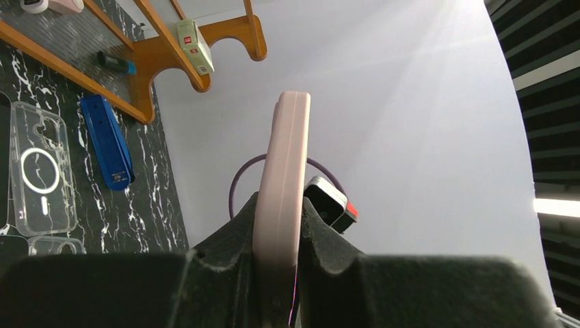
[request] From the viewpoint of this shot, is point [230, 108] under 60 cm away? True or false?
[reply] false
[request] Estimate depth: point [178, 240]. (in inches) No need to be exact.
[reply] The camera is 28 in from point [178, 240].
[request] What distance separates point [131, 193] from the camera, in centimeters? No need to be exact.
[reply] I'd estimate 54 cm.
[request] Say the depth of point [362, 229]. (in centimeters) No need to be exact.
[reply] I'd say 81 cm.
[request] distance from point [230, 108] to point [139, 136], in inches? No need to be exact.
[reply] Approximately 11 in.
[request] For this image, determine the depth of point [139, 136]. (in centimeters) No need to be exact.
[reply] About 63 cm.
